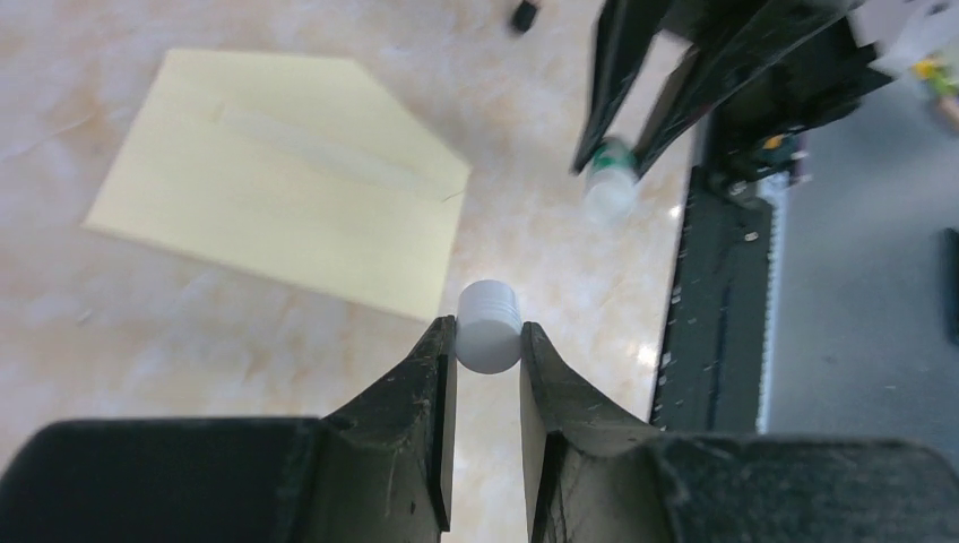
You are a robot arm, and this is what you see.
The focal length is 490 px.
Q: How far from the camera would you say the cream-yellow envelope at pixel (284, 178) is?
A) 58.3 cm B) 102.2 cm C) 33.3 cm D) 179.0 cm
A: C
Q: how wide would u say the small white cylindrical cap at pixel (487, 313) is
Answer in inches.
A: 0.7 in
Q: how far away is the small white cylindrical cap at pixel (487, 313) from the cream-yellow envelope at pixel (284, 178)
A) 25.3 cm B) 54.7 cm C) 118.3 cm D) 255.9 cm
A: A
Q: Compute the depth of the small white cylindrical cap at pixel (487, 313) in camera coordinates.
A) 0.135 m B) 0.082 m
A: A
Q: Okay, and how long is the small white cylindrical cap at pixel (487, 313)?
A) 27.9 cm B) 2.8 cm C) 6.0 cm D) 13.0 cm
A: B
